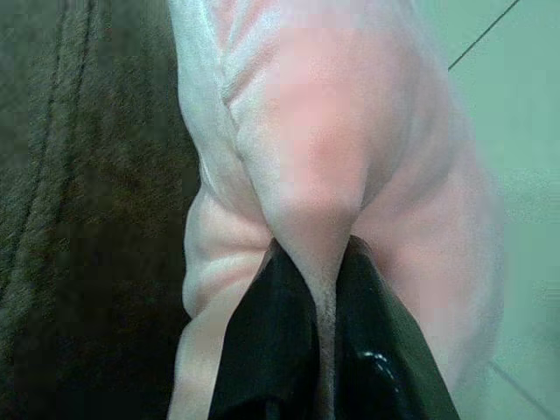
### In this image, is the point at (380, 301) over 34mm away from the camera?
Yes.

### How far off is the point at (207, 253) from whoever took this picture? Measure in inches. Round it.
5in.

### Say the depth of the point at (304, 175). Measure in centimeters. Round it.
7cm.

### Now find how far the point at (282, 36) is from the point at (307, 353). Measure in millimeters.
69mm.

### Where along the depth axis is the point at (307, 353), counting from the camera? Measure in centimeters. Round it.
6cm.

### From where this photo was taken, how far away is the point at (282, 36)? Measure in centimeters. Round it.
8cm.

